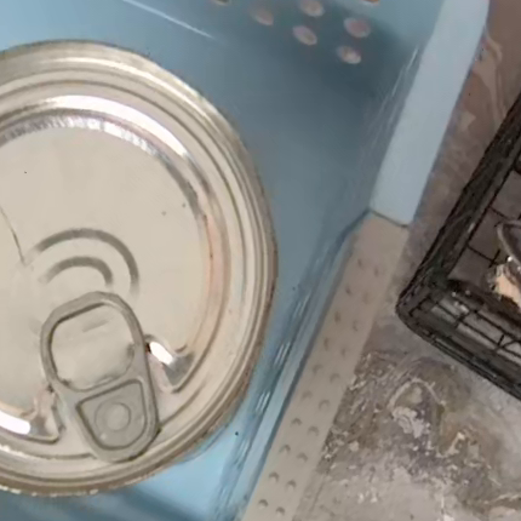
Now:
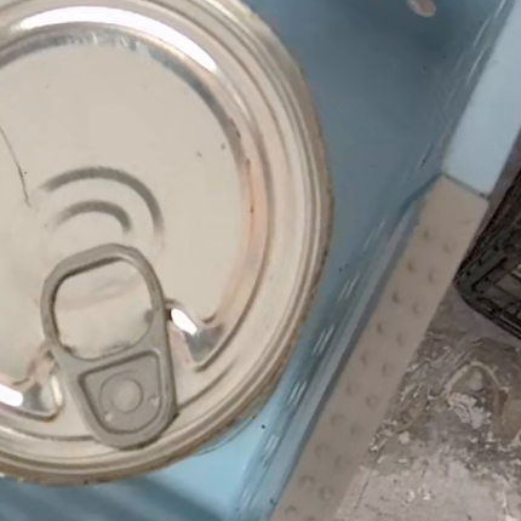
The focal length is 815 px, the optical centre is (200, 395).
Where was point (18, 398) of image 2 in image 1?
[26, 426]
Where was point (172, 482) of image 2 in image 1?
[159, 492]
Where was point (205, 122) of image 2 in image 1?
[167, 187]
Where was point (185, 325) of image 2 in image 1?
[162, 355]
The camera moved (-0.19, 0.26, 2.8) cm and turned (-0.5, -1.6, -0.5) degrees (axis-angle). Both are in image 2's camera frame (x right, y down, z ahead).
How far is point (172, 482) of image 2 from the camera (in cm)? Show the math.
Same point in image 1: (159, 492)
Lens distortion: small, but non-square pixels can throw off triangulation
Depth ≈ 24.5 cm
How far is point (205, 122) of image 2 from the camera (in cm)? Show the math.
Same point in image 1: (167, 187)
Lens distortion: small, but non-square pixels can throw off triangulation
Depth ≈ 13.8 cm
